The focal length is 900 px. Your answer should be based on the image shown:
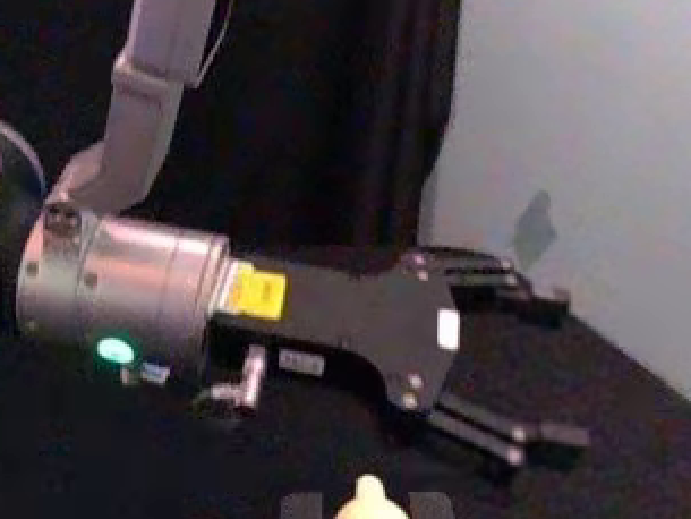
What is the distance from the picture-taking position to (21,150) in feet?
1.244

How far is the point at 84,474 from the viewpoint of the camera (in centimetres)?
46.8

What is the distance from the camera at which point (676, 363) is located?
2.126ft

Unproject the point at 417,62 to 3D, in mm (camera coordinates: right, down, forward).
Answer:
(78, -213, 959)

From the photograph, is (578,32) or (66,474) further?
(578,32)

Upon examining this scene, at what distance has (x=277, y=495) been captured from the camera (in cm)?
47.4

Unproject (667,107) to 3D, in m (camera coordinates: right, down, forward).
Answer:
(0.234, -0.111, 0.653)

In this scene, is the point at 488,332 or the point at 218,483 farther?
the point at 488,332

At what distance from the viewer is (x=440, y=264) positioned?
1.291 ft

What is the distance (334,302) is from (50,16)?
62.7cm

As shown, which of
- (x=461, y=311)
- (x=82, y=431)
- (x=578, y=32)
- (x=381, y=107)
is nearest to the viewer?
(x=461, y=311)

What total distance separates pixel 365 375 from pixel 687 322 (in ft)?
1.230

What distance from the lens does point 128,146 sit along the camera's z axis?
30.2 centimetres

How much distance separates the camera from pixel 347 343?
34.6 cm

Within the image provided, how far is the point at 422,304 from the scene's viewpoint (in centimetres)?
36.6

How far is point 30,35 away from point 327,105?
1.050 feet

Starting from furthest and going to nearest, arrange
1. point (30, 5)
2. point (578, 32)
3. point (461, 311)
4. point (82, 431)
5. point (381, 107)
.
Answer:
point (381, 107) → point (30, 5) → point (578, 32) → point (82, 431) → point (461, 311)

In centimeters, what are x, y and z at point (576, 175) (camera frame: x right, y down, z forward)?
(19.5, -7.1, 76.0)

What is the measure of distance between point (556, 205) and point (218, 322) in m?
0.508

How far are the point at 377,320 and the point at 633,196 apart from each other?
1.321 feet

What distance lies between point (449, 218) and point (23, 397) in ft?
1.857

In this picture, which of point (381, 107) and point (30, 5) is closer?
point (30, 5)

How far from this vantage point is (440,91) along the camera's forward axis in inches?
38.39
